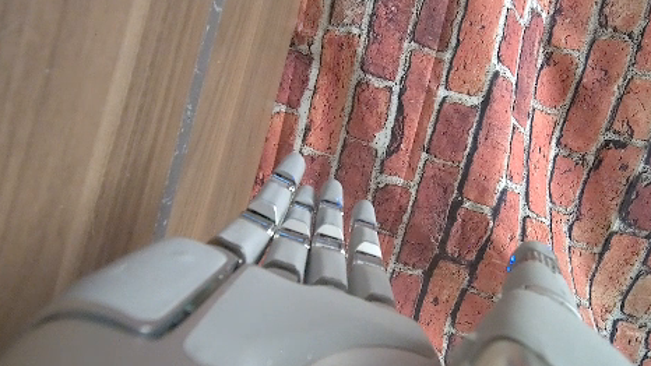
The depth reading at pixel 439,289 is 54.0cm.
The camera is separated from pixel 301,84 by 53.2cm.
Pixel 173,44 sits 21.6cm from the camera.
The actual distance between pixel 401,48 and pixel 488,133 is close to 18.3cm.
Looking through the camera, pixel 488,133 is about 47.4cm away.
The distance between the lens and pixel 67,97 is 14.8cm.
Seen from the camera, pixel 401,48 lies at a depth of 49.7cm.
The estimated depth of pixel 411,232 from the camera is 51.7cm.
